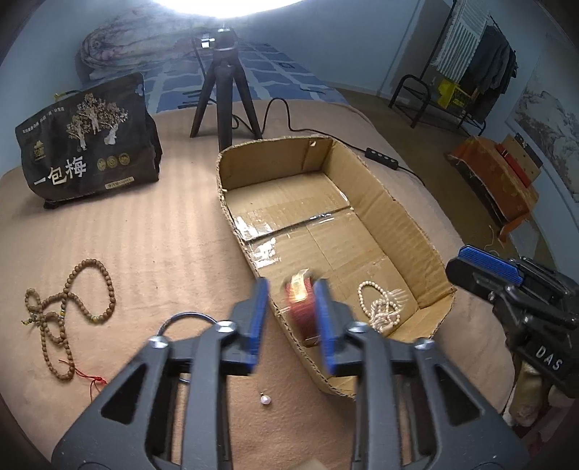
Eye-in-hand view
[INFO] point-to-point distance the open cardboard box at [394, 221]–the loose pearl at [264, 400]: 9.3 inches.
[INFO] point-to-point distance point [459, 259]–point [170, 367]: 6.6 inches.
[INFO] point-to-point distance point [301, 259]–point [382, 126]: 57.6 inches.
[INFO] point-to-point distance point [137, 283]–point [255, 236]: 5.6 inches.
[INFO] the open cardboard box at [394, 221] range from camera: 9.7 inches.
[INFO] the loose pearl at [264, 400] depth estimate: 5.9 inches.
